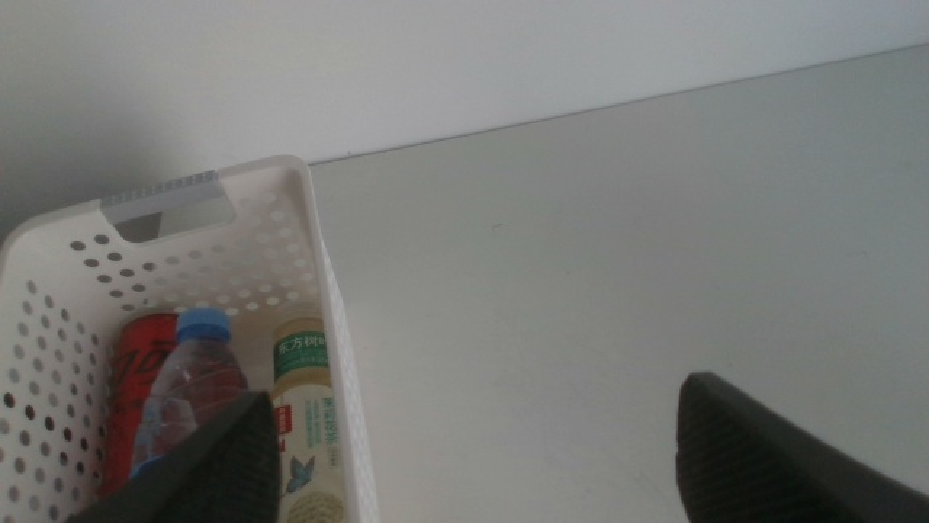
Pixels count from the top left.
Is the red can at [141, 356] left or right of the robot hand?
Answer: Left.
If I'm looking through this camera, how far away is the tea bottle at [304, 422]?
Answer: About 15.0 inches.
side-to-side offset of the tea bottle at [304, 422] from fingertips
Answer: Left: 3.8 inches.
